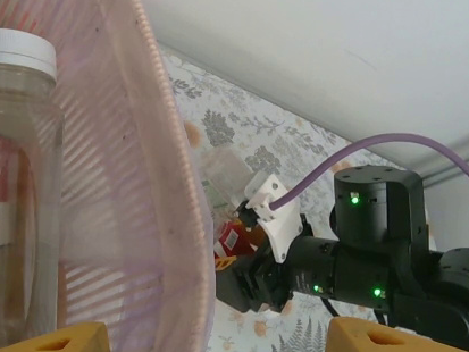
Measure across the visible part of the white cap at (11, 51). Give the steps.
True span: about 1.6 cm
Endpoints: (10, 65), (14, 30)
Span in pixels = sqrt((14 - 10)^2 + (65 - 30)^2) = 35 px
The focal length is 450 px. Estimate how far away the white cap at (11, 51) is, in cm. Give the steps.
Distance from the camera = focal length * true span / span in pixels = 450 * 1.6 / 35 = 20.6 cm
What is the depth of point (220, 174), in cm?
60.4
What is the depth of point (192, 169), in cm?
16.9
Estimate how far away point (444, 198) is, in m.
1.037
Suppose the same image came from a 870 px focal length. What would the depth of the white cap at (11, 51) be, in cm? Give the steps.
Distance from the camera = focal length * true span / span in pixels = 870 * 1.6 / 35 = 39.8 cm
